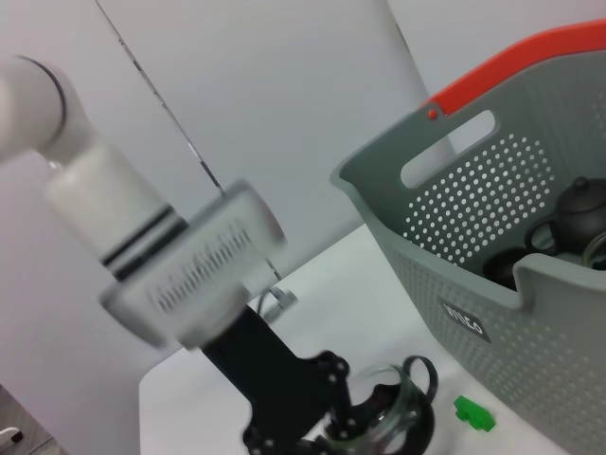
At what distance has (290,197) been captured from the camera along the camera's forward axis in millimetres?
829

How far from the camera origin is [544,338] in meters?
0.300

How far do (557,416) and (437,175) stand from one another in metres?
0.256

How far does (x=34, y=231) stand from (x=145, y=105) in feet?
0.688

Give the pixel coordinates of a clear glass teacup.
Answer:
(383, 417)

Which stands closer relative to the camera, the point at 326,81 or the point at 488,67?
the point at 488,67

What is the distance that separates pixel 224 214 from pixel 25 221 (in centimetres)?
48.2

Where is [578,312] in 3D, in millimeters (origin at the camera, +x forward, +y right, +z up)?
(253, 118, -35)

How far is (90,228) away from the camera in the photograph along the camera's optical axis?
0.350m

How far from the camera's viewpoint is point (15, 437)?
7.688ft

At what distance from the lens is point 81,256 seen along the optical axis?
0.751 m

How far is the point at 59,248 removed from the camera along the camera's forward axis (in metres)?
0.739

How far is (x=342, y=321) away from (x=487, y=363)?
0.268 m

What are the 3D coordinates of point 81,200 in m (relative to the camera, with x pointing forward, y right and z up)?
(0.347, -0.136, 0.018)

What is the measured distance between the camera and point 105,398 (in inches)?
31.96

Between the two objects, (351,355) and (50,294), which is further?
(50,294)

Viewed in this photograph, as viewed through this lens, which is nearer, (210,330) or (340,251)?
(210,330)

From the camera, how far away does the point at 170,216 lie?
364 mm
